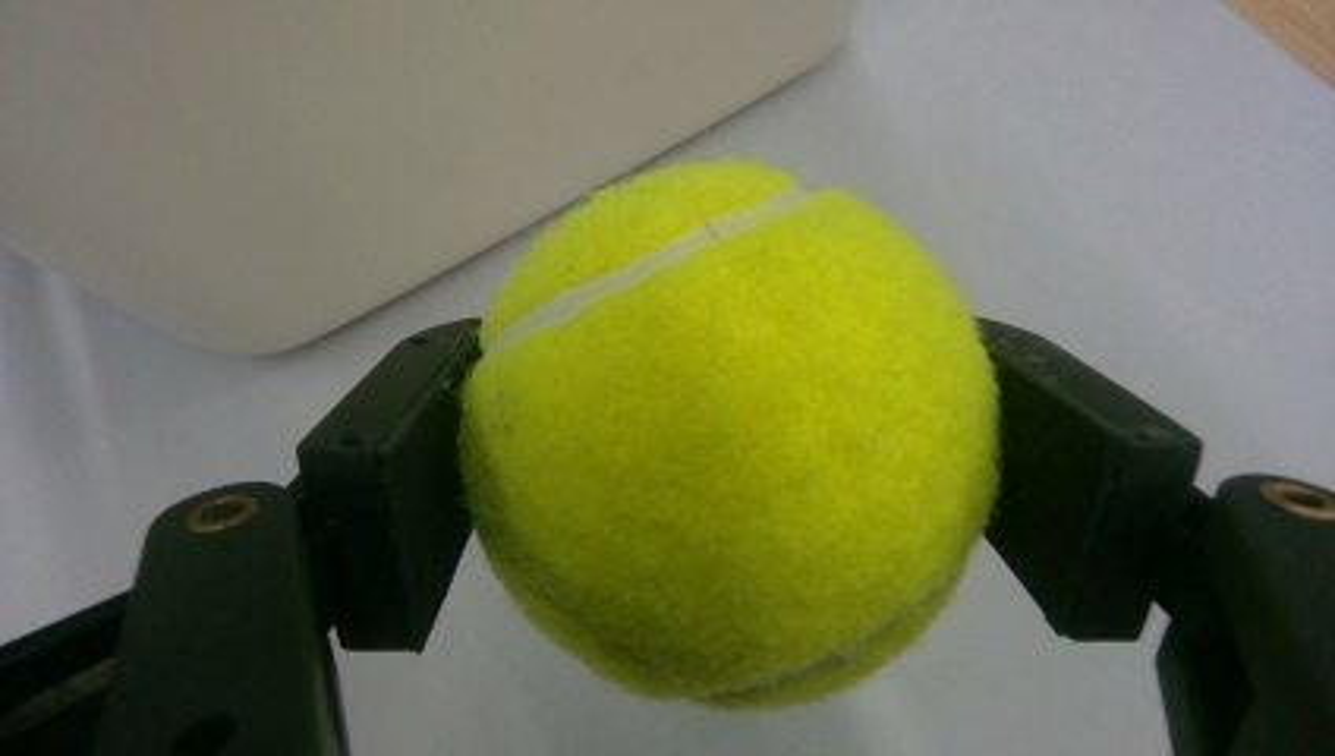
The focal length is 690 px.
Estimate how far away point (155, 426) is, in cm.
20.1
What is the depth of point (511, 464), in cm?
7.8
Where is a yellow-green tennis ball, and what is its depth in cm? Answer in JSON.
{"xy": [728, 436], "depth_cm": 6.9}
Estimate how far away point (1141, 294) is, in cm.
20.5
